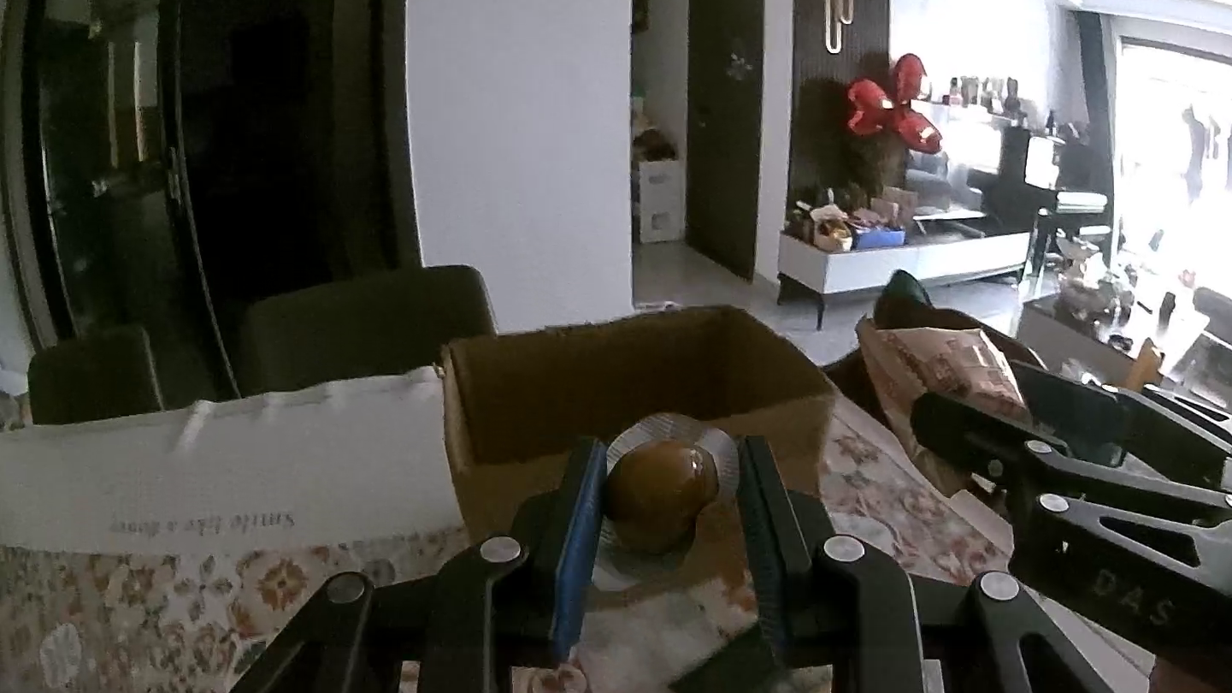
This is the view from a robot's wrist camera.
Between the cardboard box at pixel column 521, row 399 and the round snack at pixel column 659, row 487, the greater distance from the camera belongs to the cardboard box.
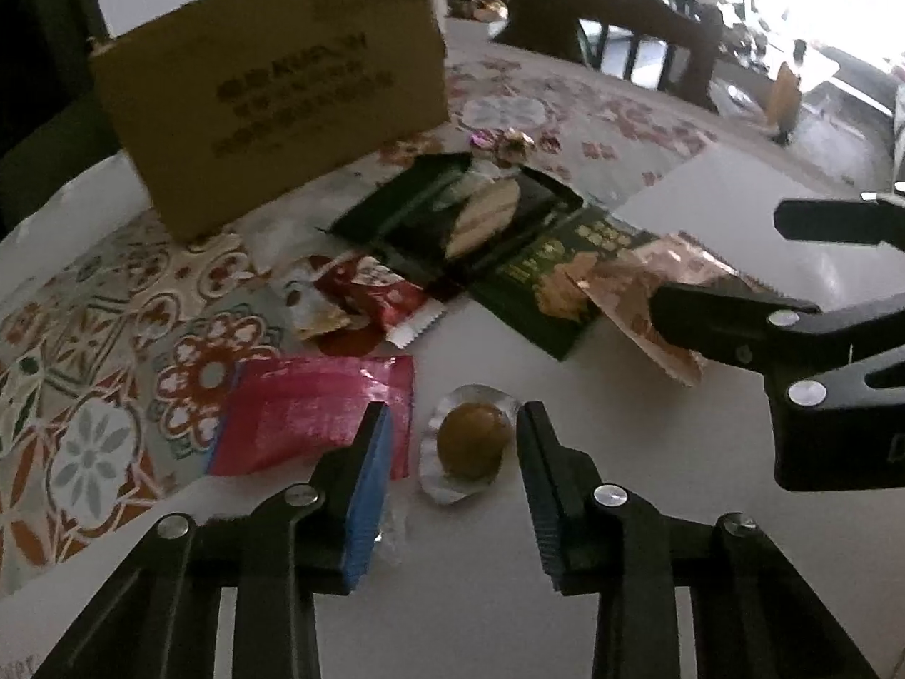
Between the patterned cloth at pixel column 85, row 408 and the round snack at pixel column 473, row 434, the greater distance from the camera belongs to the patterned cloth.
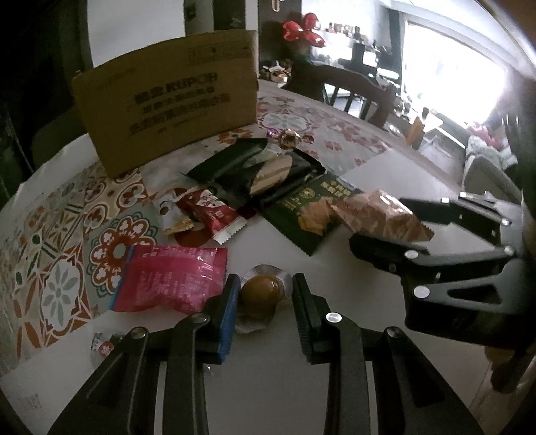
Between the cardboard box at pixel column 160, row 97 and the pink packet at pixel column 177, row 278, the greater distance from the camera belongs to the cardboard box.
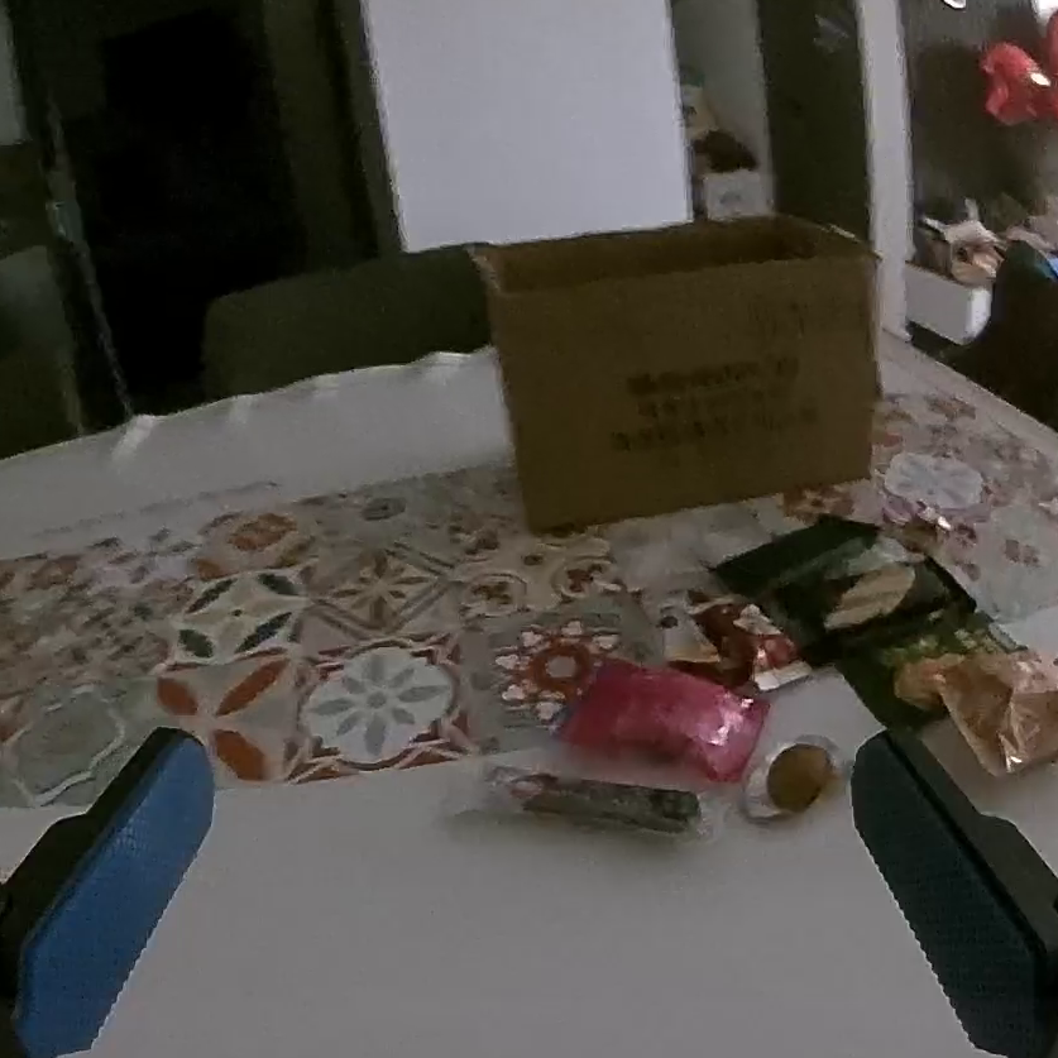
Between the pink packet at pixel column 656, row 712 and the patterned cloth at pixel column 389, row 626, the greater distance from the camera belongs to the patterned cloth.
